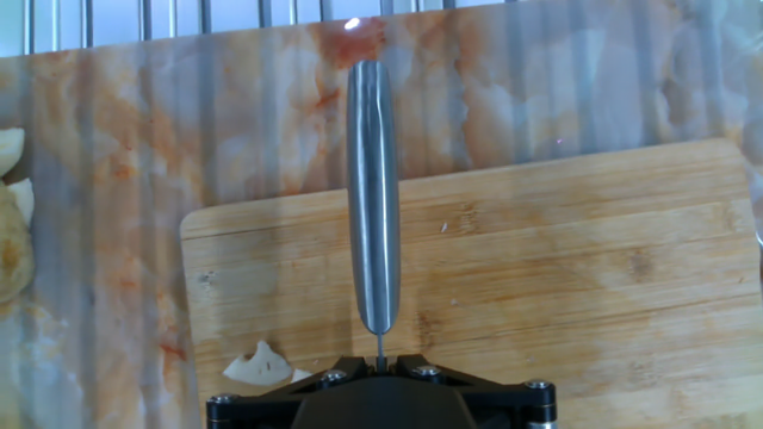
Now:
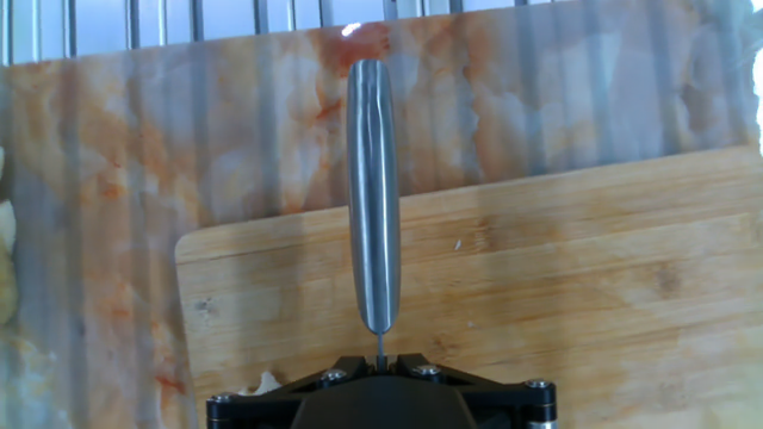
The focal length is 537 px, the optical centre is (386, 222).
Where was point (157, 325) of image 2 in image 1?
[162, 297]
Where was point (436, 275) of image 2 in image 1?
[423, 255]
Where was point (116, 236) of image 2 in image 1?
[126, 213]
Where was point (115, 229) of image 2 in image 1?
[125, 207]
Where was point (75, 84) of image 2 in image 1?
[91, 71]
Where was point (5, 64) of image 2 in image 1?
[26, 53]
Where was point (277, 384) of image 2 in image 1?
[272, 353]
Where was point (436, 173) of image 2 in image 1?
[427, 160]
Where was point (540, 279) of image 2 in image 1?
[521, 261]
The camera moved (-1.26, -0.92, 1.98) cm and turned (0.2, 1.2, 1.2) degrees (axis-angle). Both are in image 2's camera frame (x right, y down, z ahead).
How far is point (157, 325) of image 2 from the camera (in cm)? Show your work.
In image 1: (162, 297)
Lens distortion: small
Without the rotation = (162, 297) rotated by (-0.2, -1.2, -1.2) degrees = (150, 304)
Disparity in y = 304 - 325 = -21 px
Pixels from centre = 304 - 222 = 82 px
Depth = (focal length * move down - pixels from centre * move ahead) / disparity = (537 * (-0.92) - 82 * 1.98) / (-21) = (-494.04 - 162.36) / (-21) = -656.4 / (-21) = 31.3 cm
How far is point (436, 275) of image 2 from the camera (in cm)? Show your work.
In image 1: (423, 255)
Lens distortion: small
Without the rotation = (423, 255) rotated by (-0.2, -1.2, -1.2) degrees = (412, 256)
Disparity in x = 412 - 436 = -24 px
Pixels from centre = 412 - 386 = 26 px
Depth = (focal length * move right - pixels from centre * move ahead) / disparity = (537 * (-1.26) - 26 * 1.98) / (-24) = (-676.62 - 51.48) / (-24) = -728.1 / (-24) = 30.3 cm
